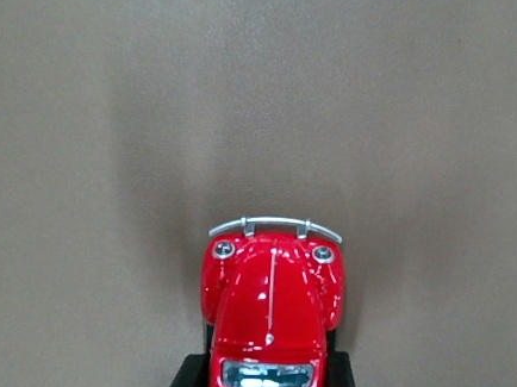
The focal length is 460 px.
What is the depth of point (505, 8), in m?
0.15
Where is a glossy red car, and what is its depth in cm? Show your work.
Location: (273, 282)
Edge pixels: (211, 350), (327, 351)
Apparent span = √((327 − 211)² + (351 − 350)²) = 116 px
Physical span ≈ 3.3 cm
Distance from the camera = focal length × physical span ÷ apparent span = 460 × 3.3 ÷ 116 = 13.1 cm
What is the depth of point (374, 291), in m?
0.16
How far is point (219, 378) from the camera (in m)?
0.13
